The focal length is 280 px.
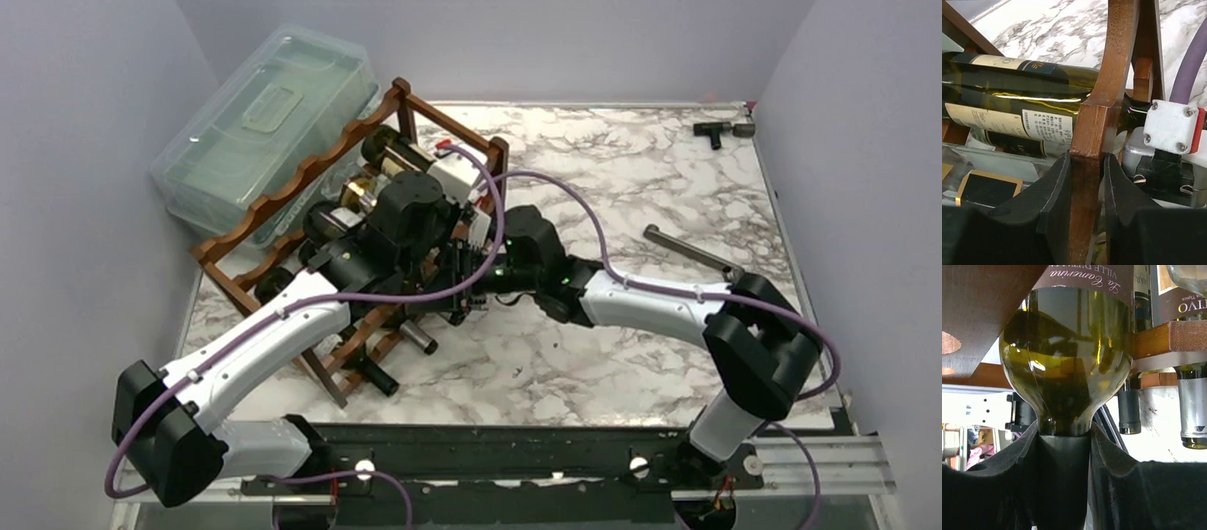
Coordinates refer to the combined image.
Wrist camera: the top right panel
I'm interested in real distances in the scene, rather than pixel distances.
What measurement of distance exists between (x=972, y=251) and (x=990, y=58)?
25.3 centimetres

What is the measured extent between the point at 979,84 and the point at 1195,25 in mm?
335

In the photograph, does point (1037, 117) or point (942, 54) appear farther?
point (942, 54)

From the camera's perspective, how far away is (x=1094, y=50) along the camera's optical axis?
45.3cm

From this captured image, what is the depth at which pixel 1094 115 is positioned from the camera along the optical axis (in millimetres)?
137

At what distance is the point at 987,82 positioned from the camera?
25.3cm

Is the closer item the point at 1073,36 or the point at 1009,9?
the point at 1073,36

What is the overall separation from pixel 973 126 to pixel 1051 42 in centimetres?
26.7

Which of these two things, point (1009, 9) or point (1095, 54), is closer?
point (1095, 54)

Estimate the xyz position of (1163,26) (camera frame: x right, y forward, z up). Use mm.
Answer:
(143, 423, 169)

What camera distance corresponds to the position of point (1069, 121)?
0.231 m

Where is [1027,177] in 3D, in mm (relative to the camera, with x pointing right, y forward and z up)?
(-38, 232, -37)

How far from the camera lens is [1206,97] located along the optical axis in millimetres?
372

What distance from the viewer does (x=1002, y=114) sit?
0.249 metres

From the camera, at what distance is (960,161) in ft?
0.833

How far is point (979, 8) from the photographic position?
561mm
